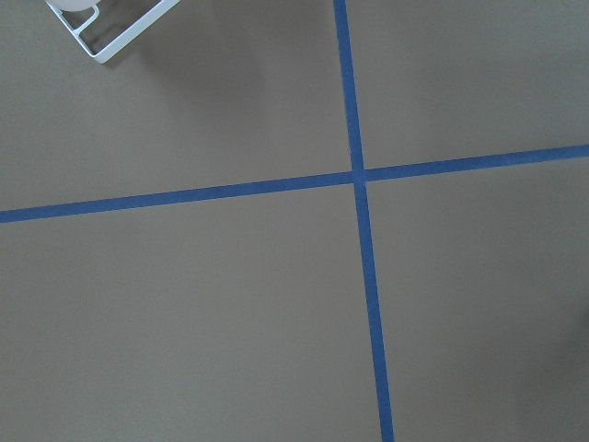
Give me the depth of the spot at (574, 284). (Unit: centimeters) 34.4 centimeters
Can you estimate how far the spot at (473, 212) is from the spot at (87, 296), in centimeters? 32.8 centimeters
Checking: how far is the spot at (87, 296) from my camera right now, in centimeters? 36.3 centimeters
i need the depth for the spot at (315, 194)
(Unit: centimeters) 35.3 centimeters
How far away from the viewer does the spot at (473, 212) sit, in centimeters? 34.7 centimeters
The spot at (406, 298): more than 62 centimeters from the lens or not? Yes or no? no
